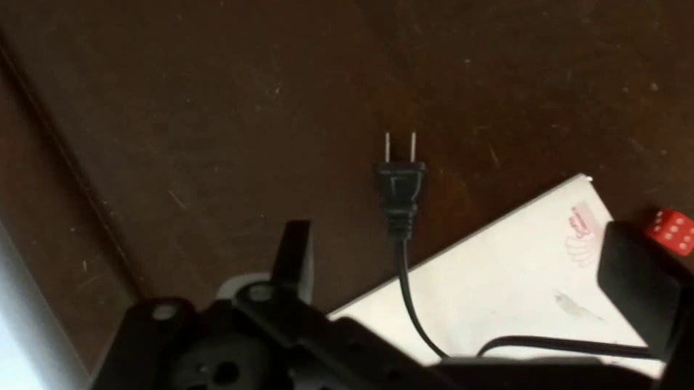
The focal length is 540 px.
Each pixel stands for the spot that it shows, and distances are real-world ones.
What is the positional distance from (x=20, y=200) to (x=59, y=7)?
10.5 cm

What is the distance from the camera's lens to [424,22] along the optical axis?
25.5cm

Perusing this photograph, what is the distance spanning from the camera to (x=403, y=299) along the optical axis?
26.3 cm

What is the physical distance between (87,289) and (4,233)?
5.1 cm

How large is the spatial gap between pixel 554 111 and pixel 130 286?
23.3 cm

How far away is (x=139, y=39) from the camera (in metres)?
0.281

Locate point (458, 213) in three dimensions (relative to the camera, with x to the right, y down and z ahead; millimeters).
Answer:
(54, 9, 260)

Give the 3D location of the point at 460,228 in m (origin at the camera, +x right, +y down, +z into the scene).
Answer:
(0.055, 0.016, 0.261)

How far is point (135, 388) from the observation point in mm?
88

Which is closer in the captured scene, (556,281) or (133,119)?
(556,281)

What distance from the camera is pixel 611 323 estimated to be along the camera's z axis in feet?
0.816

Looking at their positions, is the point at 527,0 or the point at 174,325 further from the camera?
the point at 527,0

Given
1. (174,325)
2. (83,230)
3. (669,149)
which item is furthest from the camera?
(83,230)

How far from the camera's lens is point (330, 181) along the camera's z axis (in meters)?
0.269

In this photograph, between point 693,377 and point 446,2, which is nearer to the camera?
point 693,377

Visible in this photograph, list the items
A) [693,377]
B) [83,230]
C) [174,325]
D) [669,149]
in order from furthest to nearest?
[83,230] → [669,149] → [174,325] → [693,377]

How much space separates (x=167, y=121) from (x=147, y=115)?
0.012 meters

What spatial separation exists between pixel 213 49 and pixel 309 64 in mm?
51

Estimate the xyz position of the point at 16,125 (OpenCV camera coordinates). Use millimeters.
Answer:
(-175, -37, 285)

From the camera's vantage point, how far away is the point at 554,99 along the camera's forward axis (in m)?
0.248

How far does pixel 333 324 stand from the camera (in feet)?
0.318

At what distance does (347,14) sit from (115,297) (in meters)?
0.187

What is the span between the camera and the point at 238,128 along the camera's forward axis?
27.5 cm
